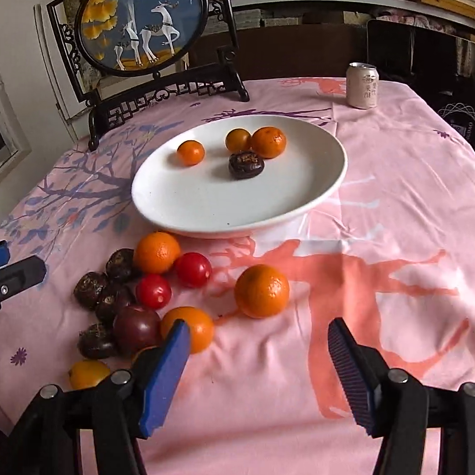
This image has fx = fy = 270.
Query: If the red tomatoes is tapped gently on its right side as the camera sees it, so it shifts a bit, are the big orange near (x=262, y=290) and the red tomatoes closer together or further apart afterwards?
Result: further apart
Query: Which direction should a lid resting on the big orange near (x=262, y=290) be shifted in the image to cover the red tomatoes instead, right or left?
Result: left
